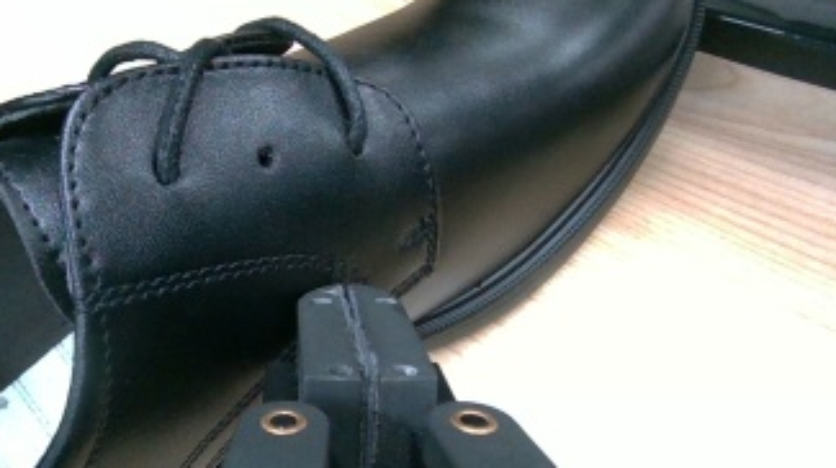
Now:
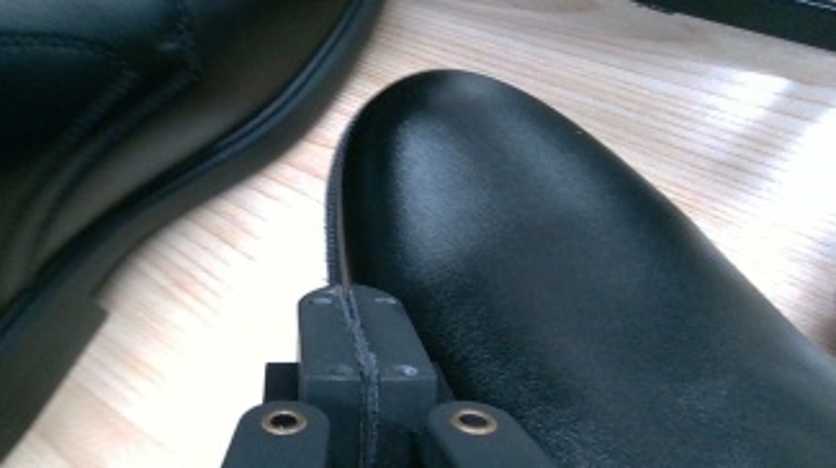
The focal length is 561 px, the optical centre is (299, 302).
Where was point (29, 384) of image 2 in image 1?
out of view
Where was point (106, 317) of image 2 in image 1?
out of view
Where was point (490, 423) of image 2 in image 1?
on the gripper
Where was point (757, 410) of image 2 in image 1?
out of view
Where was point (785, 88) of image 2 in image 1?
out of view
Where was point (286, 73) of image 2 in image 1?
[524, 235]
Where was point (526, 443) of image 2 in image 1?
on the gripper
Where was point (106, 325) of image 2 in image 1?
out of view
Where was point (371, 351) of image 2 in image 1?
on the gripper
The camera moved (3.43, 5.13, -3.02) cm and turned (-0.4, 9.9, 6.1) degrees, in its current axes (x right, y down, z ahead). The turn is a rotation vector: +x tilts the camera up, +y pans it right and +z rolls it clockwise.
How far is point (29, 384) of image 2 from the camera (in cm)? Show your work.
In image 1: out of view, so can't triangulate
Depth: about 16.6 cm
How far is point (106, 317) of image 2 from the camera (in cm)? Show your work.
In image 1: out of view, so can't triangulate
Depth: about 18.7 cm
